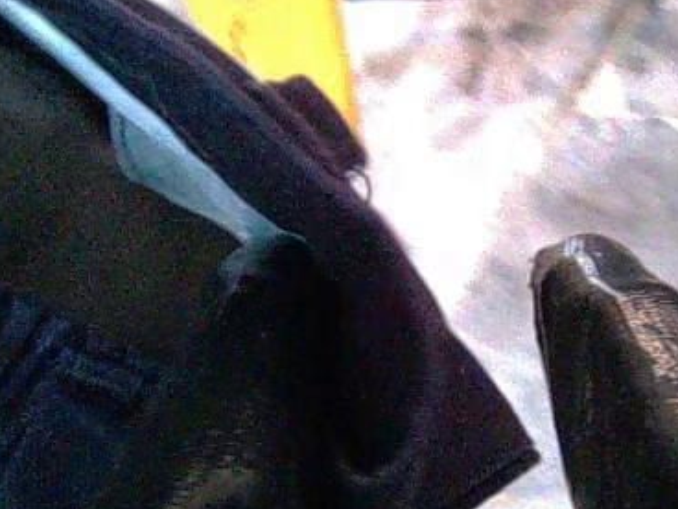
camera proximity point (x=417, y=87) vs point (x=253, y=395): point (x=253, y=395)
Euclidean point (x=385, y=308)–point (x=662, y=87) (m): 1.009
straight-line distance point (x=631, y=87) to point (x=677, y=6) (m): 0.178
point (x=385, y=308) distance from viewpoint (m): 0.076
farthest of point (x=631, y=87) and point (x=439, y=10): point (x=439, y=10)
